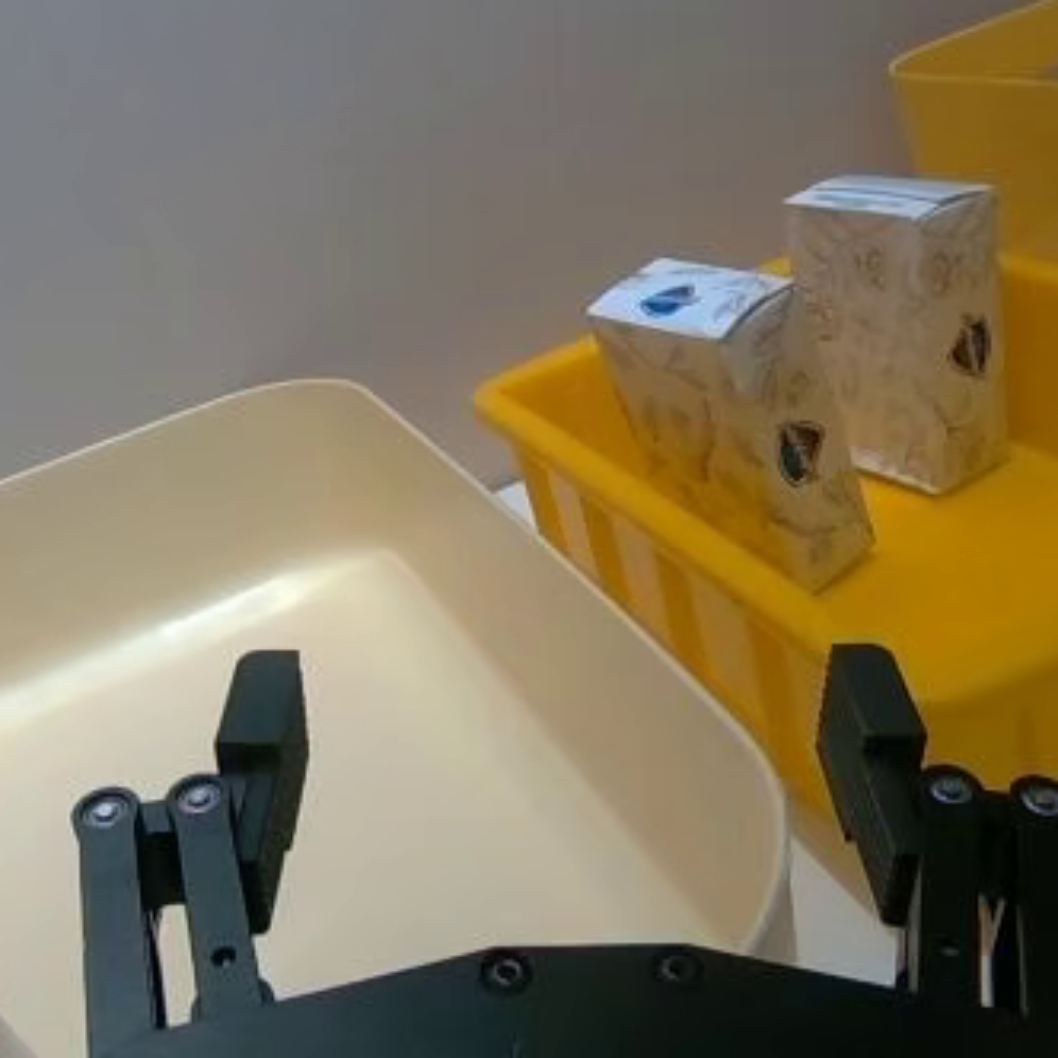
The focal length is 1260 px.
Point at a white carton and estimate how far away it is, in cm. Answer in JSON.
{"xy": [728, 399], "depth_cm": 35.4}
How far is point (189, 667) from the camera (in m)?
0.456
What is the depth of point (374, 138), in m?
0.469
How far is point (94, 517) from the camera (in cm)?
46.1
